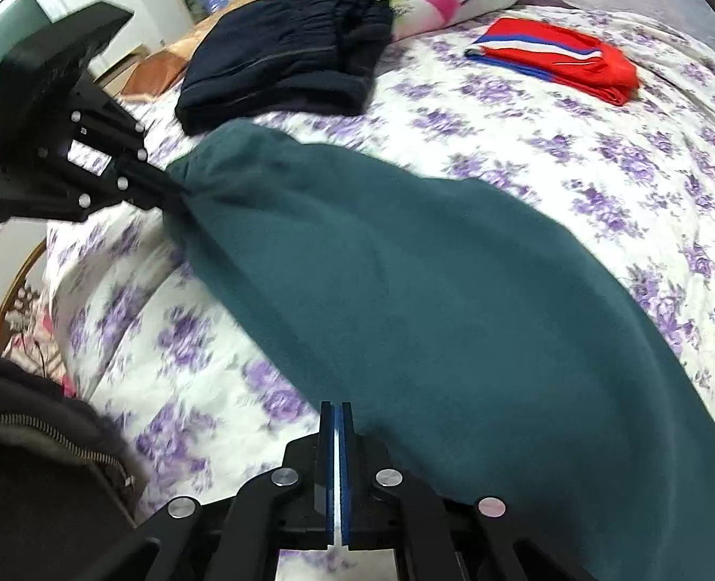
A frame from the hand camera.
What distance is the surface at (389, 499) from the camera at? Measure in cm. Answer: Maybe 7 centimetres.
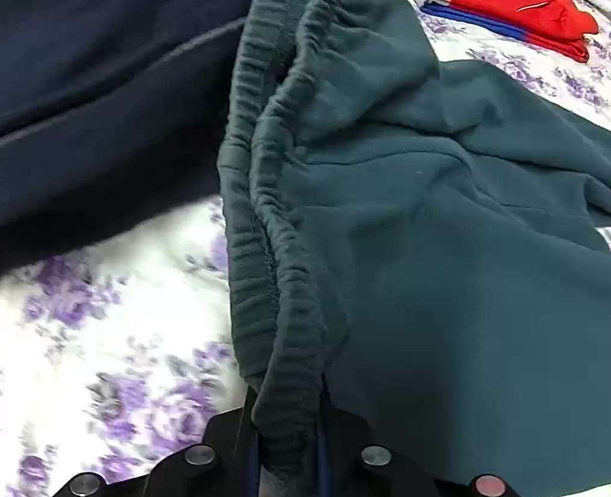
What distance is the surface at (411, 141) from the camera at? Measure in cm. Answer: Maybe 16 centimetres.
